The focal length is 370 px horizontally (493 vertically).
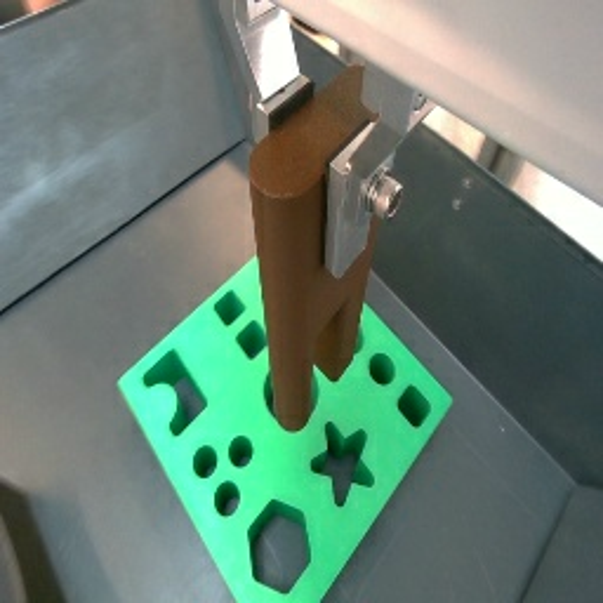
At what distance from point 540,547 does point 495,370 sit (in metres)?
0.13

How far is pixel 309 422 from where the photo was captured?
13.40 inches

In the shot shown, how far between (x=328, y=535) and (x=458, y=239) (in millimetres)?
257

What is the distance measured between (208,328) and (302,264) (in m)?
0.27

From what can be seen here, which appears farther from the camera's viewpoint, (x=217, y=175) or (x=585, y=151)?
(x=217, y=175)

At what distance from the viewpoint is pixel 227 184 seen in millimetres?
538

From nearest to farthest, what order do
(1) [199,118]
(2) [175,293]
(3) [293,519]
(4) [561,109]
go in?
(4) [561,109], (3) [293,519], (2) [175,293], (1) [199,118]

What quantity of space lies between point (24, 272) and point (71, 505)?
22.5cm

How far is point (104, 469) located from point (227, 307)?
0.17m

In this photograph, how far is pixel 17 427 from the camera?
1.243 feet

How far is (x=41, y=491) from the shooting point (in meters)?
0.35

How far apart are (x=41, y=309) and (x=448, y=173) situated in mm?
480

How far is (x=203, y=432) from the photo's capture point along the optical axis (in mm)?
333

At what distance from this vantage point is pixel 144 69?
46.6 cm

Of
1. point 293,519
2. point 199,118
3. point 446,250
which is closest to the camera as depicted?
point 293,519

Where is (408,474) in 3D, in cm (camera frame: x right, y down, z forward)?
(11.6, 13.2, 37.1)

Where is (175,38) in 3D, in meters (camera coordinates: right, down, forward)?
(-0.157, -0.259, 0.480)

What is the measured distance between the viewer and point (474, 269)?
38.3 cm

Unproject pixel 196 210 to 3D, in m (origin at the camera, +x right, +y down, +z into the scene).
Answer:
(-0.138, -0.095, 0.516)

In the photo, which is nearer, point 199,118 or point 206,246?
point 206,246

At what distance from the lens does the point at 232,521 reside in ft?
0.99

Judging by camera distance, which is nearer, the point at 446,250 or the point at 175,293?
the point at 446,250

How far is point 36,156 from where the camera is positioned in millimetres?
419
